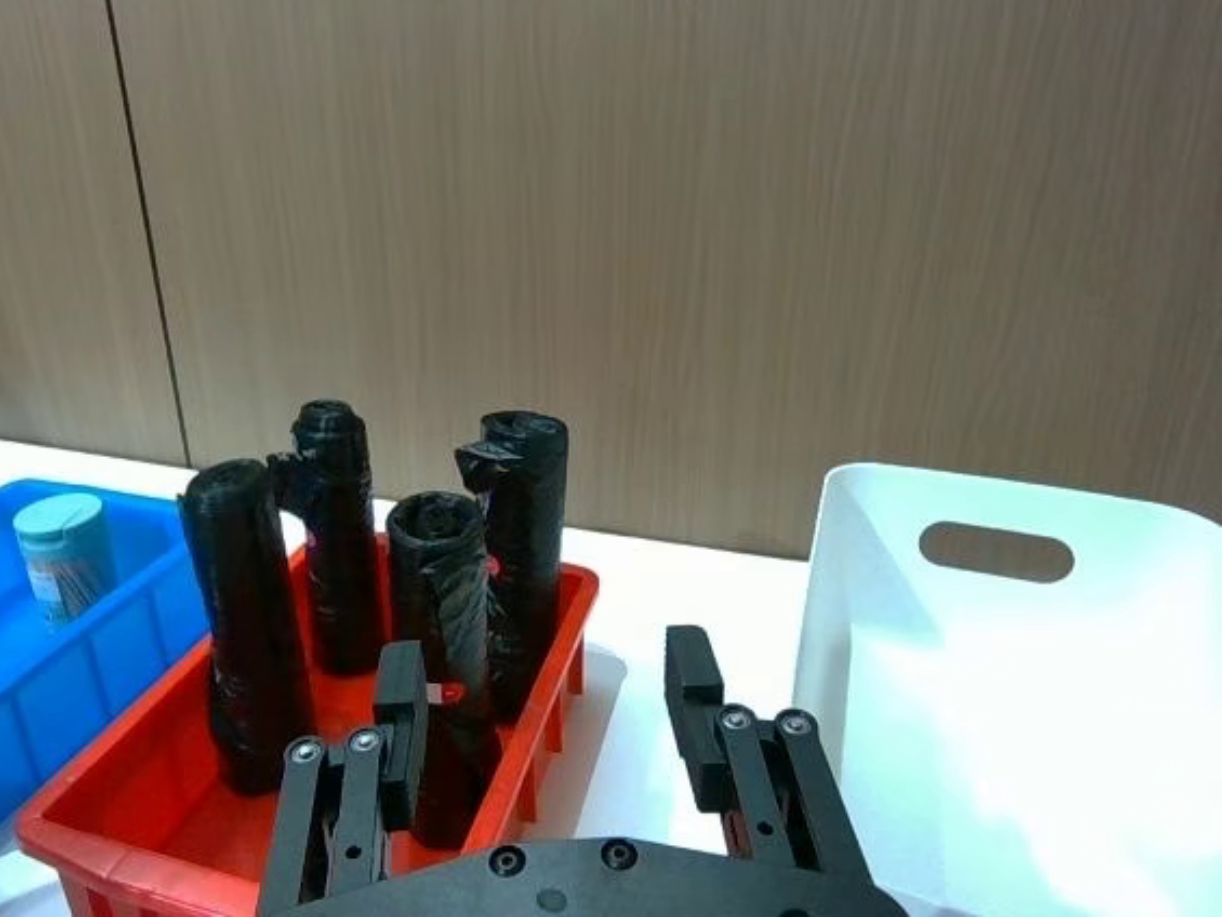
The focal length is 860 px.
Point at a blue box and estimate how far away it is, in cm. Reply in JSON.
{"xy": [42, 690], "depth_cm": 41.3}
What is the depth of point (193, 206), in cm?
67.2
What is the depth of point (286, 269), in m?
0.666
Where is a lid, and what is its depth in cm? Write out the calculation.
Position in the image: (57, 517)
Edge pixels: (16, 517), (100, 517)
Apparent size = 100 − 16 = 84 px
Physical size ≈ 5.1 cm
Depth = focal length × physical size ÷ apparent size = 860 × 5.1 ÷ 84 = 52.2 cm
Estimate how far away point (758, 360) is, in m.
0.578
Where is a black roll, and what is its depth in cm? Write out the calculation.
Position in the image: (258, 688)
Edge pixels: (212, 632), (295, 619)
Apparent size = √((295 − 212)² + (632 − 619)²) = 84 px
Physical size ≈ 3.7 cm
Depth = focal length × physical size ÷ apparent size = 860 × 3.7 ÷ 84 = 37.9 cm
